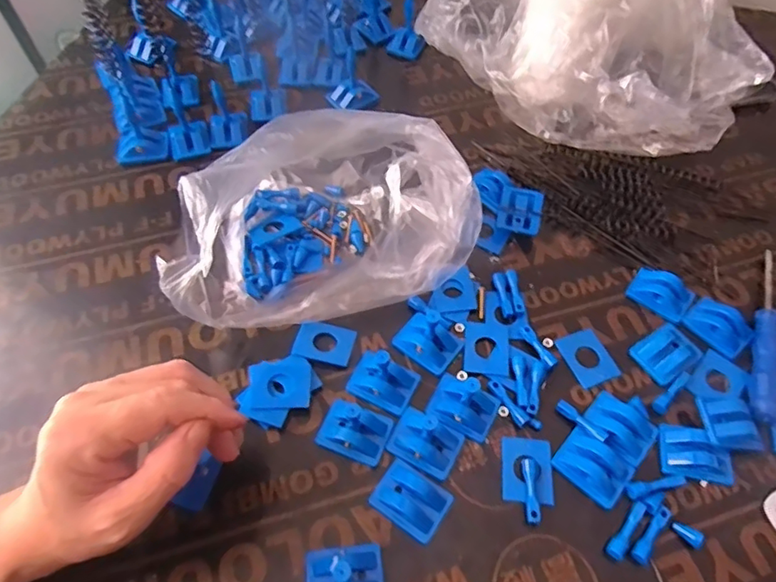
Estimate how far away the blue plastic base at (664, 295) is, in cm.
42.7
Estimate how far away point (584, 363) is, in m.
0.396
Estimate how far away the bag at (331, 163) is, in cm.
40.2
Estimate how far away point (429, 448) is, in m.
0.348
